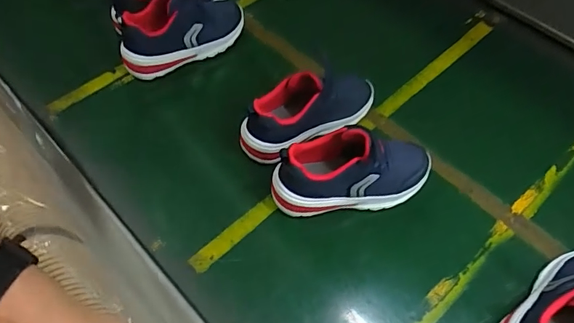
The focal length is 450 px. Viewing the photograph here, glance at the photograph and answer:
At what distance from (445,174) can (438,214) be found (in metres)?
0.06

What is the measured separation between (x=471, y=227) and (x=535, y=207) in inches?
4.13

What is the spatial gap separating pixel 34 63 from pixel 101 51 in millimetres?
165

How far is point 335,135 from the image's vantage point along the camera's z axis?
22.44 inches

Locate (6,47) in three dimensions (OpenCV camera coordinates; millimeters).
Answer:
(-617, -250, 982)

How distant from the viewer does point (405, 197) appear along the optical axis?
1.983 ft

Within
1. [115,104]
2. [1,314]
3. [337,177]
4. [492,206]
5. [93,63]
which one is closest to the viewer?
[1,314]

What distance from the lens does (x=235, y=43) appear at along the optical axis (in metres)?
0.78

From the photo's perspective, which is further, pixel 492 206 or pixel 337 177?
pixel 492 206

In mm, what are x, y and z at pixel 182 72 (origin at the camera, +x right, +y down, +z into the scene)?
(-176, -149, 750)

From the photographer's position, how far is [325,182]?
0.56m

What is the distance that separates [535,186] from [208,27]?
0.56m

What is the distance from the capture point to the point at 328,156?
1.978 feet

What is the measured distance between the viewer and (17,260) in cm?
28.5

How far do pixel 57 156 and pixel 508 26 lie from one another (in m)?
0.78

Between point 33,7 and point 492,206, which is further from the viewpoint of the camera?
point 33,7

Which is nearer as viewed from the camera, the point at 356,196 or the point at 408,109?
the point at 356,196

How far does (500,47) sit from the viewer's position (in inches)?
31.40

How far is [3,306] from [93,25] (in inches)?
31.22

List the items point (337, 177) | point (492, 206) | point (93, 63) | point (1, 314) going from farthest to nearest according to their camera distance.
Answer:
point (93, 63) → point (492, 206) → point (337, 177) → point (1, 314)

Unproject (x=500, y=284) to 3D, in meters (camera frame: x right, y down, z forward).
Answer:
(0.266, 0.152, 0.557)

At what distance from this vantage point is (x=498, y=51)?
0.80 metres

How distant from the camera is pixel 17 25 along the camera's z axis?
93.7cm
